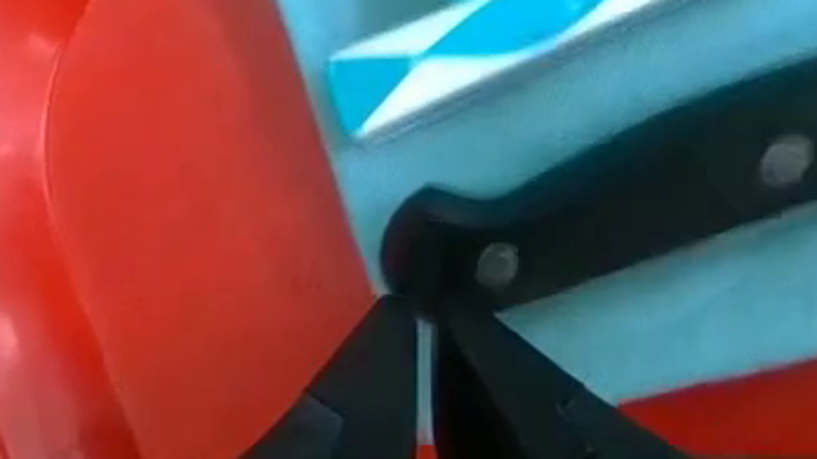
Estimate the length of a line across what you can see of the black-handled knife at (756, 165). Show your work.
Actual size ≈ 1.7 cm
Opposite edges: (726, 87), (776, 215)
Size in the image = sqrt((776 - 726)^2 + (215 - 87)^2) = 137 px
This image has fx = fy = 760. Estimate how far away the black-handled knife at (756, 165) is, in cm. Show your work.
Distance = focal length * actual size / size in the image = 760 * 1.7 / 137 = 9.4 cm
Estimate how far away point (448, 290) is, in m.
0.11
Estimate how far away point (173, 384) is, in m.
0.14
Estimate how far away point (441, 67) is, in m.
0.11
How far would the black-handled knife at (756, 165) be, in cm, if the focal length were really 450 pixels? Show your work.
Distance = focal length * actual size / size in the image = 450 * 1.7 / 137 = 5.6 cm
